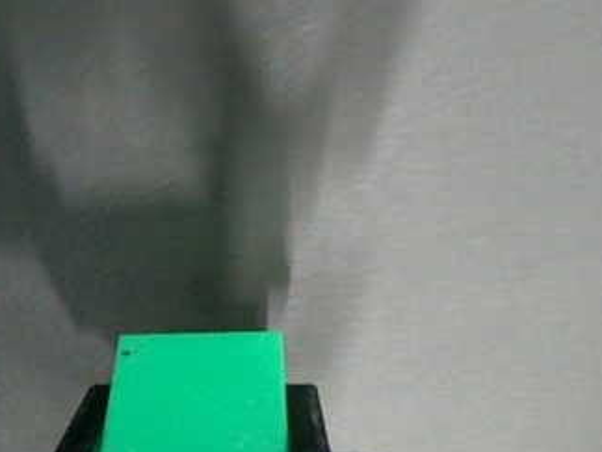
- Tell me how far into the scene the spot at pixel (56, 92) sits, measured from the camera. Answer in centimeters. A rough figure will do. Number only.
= 13
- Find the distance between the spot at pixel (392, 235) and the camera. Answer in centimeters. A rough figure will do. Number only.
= 16
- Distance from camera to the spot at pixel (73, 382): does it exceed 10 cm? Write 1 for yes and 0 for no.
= 1
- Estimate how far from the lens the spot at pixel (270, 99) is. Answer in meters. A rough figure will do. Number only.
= 0.14
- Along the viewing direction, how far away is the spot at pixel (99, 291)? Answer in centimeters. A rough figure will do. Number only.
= 16
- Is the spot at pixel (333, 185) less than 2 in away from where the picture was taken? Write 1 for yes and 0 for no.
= 0
